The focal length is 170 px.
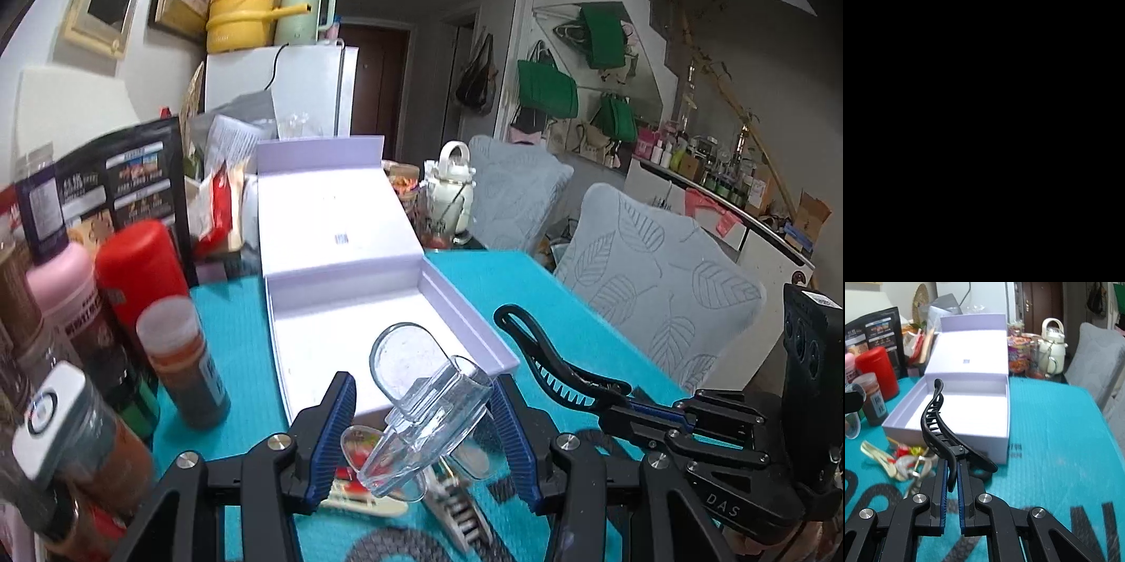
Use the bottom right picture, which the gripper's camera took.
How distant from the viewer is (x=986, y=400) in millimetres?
427

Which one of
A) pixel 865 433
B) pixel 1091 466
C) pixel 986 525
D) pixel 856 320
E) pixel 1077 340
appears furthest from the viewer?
pixel 1077 340

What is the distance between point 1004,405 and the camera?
1.342 ft

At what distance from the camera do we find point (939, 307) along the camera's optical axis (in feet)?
1.970

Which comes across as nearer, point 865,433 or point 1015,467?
point 1015,467

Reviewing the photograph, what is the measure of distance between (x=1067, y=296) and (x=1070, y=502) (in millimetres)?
3907

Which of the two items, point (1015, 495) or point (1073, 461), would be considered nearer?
point (1015, 495)

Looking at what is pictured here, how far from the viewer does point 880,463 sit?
258mm

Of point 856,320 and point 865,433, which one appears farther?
point 856,320

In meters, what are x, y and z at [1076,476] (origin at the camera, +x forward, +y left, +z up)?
(0.256, -0.158, -0.090)

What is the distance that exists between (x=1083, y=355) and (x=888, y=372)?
89.8cm

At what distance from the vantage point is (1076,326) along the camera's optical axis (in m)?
2.608

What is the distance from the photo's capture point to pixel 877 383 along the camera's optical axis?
320 millimetres

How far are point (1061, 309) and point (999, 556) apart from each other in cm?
413.3

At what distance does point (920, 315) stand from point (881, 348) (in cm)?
38.9

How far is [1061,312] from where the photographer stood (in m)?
2.968

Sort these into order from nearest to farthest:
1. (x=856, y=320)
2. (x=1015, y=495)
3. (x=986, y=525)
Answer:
(x=986, y=525) → (x=1015, y=495) → (x=856, y=320)

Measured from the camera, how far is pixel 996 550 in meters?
0.049

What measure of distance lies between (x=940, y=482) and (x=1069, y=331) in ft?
12.655

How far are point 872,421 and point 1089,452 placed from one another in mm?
471

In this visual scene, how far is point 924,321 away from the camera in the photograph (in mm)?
663

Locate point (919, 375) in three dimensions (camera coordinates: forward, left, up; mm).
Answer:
(530, 212, 153)

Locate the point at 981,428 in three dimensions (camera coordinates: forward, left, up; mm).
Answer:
(349, 7, -13)
